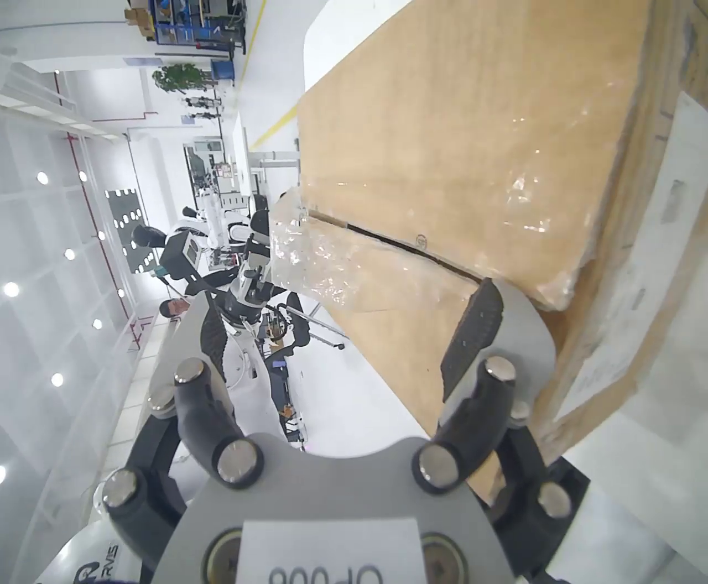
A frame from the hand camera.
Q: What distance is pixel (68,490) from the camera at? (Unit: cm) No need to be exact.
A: 338
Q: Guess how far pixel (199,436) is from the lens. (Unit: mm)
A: 63
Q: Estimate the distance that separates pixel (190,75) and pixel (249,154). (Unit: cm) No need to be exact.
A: 443
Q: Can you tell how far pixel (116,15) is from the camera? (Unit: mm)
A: 3437
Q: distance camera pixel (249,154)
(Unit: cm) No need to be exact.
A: 195
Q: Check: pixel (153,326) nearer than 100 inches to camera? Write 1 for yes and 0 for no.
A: 0
